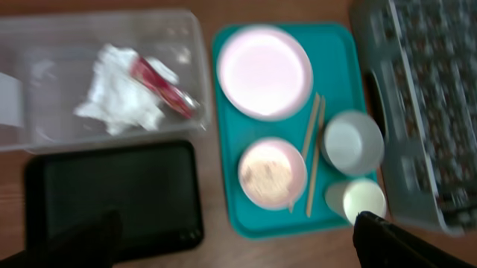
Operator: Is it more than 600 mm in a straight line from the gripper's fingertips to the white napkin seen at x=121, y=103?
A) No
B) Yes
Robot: A) No
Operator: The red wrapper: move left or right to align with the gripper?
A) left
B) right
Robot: B) right
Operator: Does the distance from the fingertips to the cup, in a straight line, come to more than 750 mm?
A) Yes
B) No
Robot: B) No
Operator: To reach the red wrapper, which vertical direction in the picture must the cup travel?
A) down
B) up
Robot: B) up
